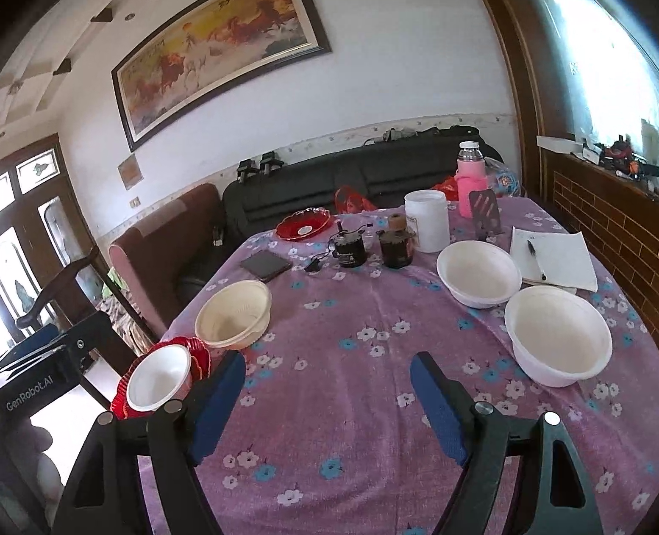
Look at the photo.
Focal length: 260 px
checking depth order, the surface at (x=235, y=217) or the purple flowered tablecloth at (x=353, y=320) nearer the camera? Tell me briefly.
Answer:
The purple flowered tablecloth at (x=353, y=320) is closest.
checking depth order, the surface at (x=149, y=353) or the pink bottle at (x=471, y=182) nearer the camera? Tell me briefly.
Answer:
The surface at (x=149, y=353) is closest.
checking depth order, the surface at (x=337, y=270) or the surface at (x=126, y=270) nearer the camera? Tell me briefly.
Answer:
The surface at (x=337, y=270) is closest.
checking depth order, the surface at (x=198, y=203) or the surface at (x=252, y=295) nearer the camera? Tell me briefly.
Answer:
The surface at (x=252, y=295) is closest.
checking depth order, the surface at (x=448, y=355) or the white tub at (x=426, y=219) nearer the camera? Tell me briefly.
Answer:
The surface at (x=448, y=355) is closest.
Depth reading at the pen at (x=532, y=249)? Tell me briefly.
Answer:
Estimated at 38.0 cm.
